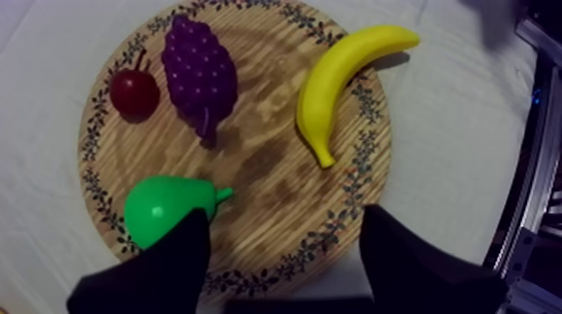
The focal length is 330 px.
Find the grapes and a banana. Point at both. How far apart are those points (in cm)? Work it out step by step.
Grapes: at (200, 68), depth ≈ 27.9 cm
Banana: at (334, 84), depth ≈ 28.4 cm
Difference across the image ≈ 12.3 cm
Depth difference = 28.4 - 27.9 = 0.5 cm
Total distance = √(difference across the image² + depth difference²) = √(12.3² + 0.5²) = 12.3 cm
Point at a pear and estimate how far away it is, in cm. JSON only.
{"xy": [162, 209], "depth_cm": 24.7}
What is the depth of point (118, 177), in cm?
31.3
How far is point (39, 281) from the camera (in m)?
0.300
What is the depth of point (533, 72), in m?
0.303
